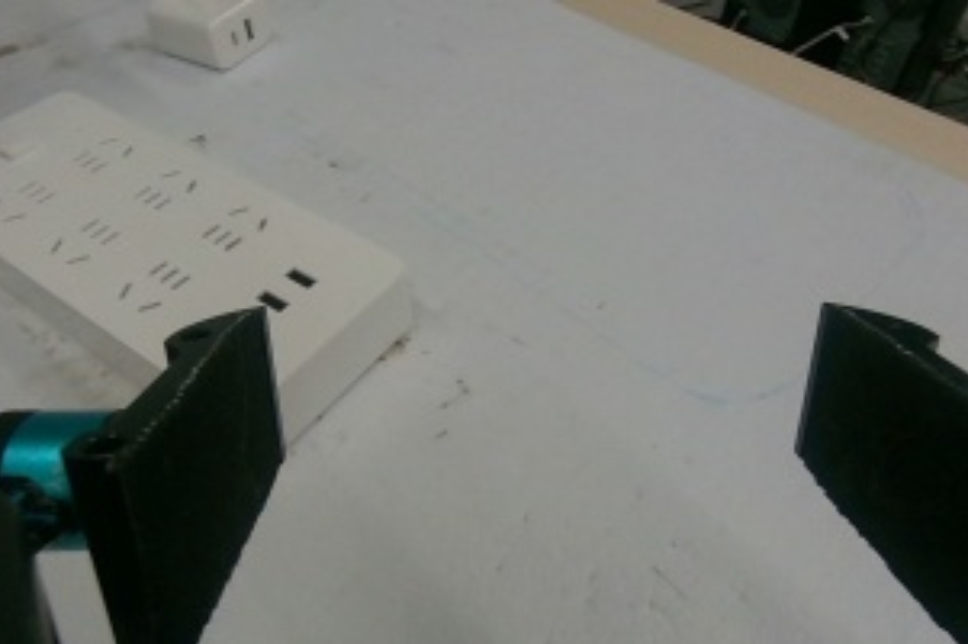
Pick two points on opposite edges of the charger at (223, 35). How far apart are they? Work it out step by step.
Physical size ≈ 6.6 cm
Opposite edges: (152, 35), (268, 35)
Size in pixels = 268 - 152 = 116 px
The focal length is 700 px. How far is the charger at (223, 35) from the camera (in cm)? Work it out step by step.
Distance from the camera = focal length × physical size / size in pixels = 700 × 6.6 / 116 = 39.8 cm
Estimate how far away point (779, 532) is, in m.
0.218
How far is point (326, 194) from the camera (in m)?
0.326
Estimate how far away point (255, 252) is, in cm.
25.8
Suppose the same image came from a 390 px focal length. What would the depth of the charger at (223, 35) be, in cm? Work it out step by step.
Distance from the camera = focal length × physical size / size in pixels = 390 × 6.6 / 116 = 22.2 cm
